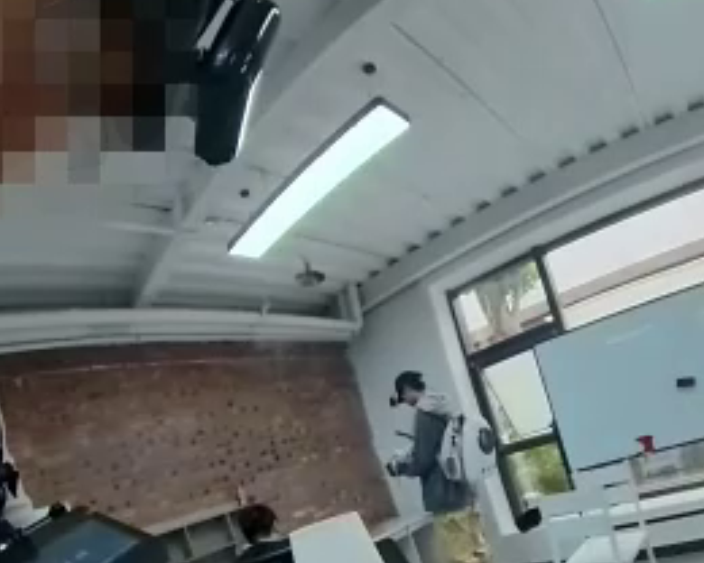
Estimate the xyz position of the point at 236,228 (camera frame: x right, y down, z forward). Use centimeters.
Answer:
(-72.5, -34.2, 292.5)

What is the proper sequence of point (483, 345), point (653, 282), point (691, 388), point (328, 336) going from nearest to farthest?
point (691, 388), point (653, 282), point (483, 345), point (328, 336)

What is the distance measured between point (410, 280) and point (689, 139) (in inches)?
94.89

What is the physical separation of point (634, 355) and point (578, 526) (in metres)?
1.091

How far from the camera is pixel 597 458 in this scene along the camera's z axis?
1999 millimetres

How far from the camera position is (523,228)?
307.5 cm

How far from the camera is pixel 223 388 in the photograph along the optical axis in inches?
132.38

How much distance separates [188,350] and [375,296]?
5.335 feet

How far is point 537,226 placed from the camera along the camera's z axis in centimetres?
299.0

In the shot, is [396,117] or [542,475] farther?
[542,475]

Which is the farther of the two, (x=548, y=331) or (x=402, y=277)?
(x=402, y=277)

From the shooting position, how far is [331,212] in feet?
9.868

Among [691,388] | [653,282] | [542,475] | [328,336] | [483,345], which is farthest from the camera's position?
[328,336]

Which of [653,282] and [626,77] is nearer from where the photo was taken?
[626,77]

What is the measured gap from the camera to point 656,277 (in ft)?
8.129

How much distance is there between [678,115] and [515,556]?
3.587 m

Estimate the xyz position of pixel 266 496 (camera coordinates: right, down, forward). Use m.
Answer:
(-0.757, 1.551, 3.075)

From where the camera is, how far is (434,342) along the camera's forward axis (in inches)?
141.65

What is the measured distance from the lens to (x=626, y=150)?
2462 millimetres

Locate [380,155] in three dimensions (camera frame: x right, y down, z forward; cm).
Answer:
(13.3, -72.1, 256.5)

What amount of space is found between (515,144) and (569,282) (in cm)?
116.8

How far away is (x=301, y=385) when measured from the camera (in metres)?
3.806

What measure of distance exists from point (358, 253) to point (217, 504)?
2158 mm
